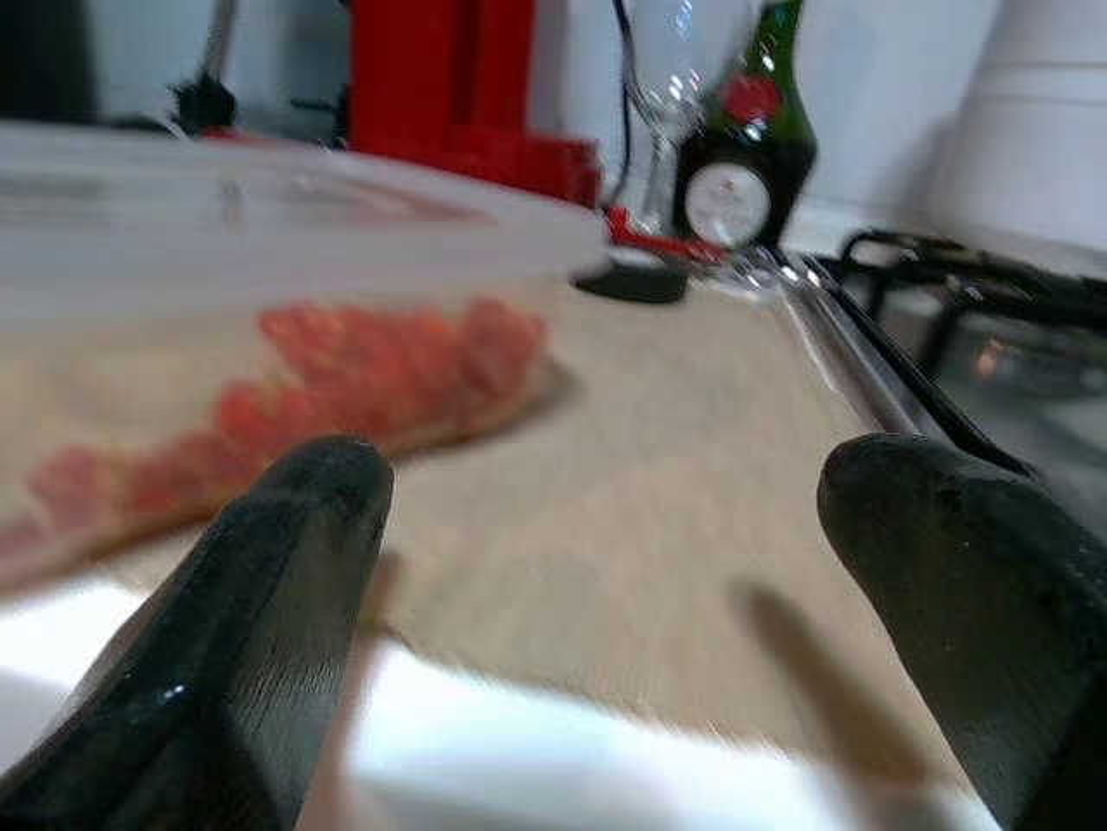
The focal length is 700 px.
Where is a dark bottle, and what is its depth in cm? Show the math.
Pixel: (744, 165)
Endpoints: (707, 102), (816, 152)
Apparent size = sqrt((816 - 707)^2 + (152 - 102)^2) = 120 px
Actual size: about 8.4 cm
Distance from the camera = focal length * actual size / apparent size = 700 * 8.4 / 120 = 49.0 cm
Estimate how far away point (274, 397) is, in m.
0.138
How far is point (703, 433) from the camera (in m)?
0.213
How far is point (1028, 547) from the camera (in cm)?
6.5
